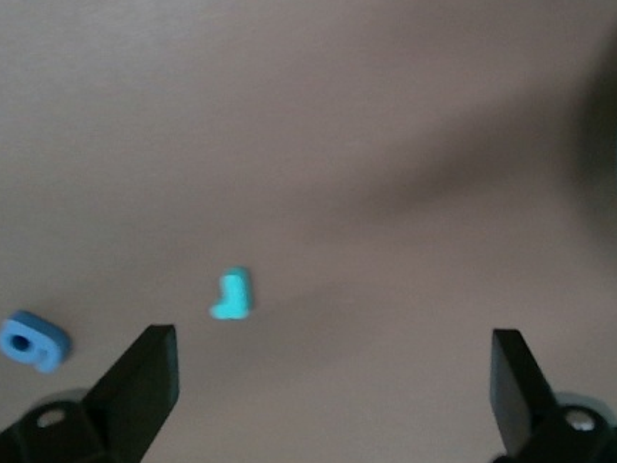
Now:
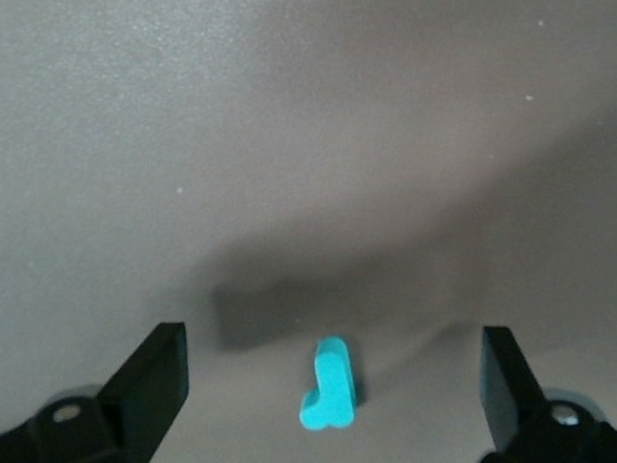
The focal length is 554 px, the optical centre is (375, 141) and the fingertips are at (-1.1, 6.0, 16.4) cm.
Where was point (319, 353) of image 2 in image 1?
[227, 275]
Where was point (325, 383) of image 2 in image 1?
[229, 294]
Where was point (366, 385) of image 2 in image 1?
[259, 296]
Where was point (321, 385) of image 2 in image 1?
[225, 294]
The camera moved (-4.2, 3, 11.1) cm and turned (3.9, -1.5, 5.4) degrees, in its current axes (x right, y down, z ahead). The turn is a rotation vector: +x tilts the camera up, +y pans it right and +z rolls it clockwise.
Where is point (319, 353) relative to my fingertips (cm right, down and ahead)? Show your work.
Match in image 1: (227, 275)
Lens distortion: small
Without the rotation = (227, 275) rotated by (-3.9, 1.5, -5.4) degrees = (255, 328)
Disparity in x = 255 - 319 = -64 px
Pixels from centre = 255 - 375 = -120 px
Depth = (focal length · move right - pixels from centre · move ahead) / disparity = (554 · (-4.2) - (-120) · 11.1) / (-64) = (-2326.8 - (-1332)) / (-64) = -994.8 / (-64) = 15.5 cm
Right of the camera = (x - centre x) · depth / focal length = (319 - 375) · 15.5 / 554 = -1.6 cm
Down from the camera = (y - centre y) · depth / focal length = (353 - 141) · 15.5 / 554 = 5.9 cm
Offset = (right, down, depth) - fingertips = (-1.6, 5.9, 15.5) - (-1.1, 6.0, 16.4) = (-0.5, -0.1, -0.9) cm
Between the fingers? yes
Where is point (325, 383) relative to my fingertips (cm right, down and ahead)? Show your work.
Match in image 1: (229, 294)
Lens distortion: small
Without the rotation = (229, 294) rotated by (-3.9, 1.5, -5.4) degrees = (258, 347)
Disparity in x = 258 - 325 = -67 px
Pixels from centre = 258 - 375 = -117 px
Depth = (focal length · move right - pixels from centre · move ahead) / disparity = (554 · (-4.2) - (-117) · 11.1) / (-67) = (-2326.8 - (-1298.7)) / (-67) = -1028.1 / (-67) = 15.3 cm
Right of the camera = (x - centre x) · depth / focal length = (325 - 375) · 15.3 / 554 = -1.4 cm
Down from the camera = (y - centre y) · depth / focal length = (383 - 141) · 15.3 / 554 = 6.7 cm
Offset = (right, down, depth) - fingertips = (-1.4, 6.7, 15.3) - (-1.1, 6.0, 16.4) = (-0.3, 0.7, -1.1) cm
Between the fingers? yes
